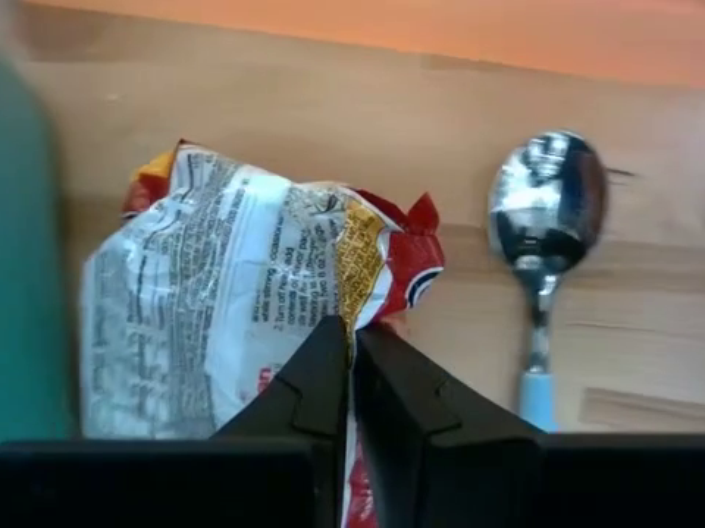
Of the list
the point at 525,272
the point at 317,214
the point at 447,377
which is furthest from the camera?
the point at 525,272

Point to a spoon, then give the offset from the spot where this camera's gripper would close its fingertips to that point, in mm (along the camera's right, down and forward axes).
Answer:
[542, 220], offset (51, -30, 27)

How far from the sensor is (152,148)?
15.8cm

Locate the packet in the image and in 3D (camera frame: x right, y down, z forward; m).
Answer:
[341,299], at (-0.003, 0.008, 0.108)

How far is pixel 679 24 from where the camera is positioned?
0.424 feet

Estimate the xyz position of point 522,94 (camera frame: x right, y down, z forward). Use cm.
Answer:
(4.7, -4.7, 13.7)

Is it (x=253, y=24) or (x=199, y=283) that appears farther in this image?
(x=253, y=24)

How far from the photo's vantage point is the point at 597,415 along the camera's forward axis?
0.149 m

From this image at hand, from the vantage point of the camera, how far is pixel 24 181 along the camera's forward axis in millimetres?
137

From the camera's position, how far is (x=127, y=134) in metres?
0.158

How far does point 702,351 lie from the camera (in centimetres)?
14.1

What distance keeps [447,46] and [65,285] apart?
147mm

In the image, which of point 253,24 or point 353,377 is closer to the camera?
point 353,377

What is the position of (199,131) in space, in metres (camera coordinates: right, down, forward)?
(-0.051, -0.044, 0.154)

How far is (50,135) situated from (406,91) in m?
0.120

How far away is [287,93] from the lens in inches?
5.81

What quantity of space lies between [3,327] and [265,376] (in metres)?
0.079

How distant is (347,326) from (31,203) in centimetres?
11.0

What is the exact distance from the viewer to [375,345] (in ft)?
0.291
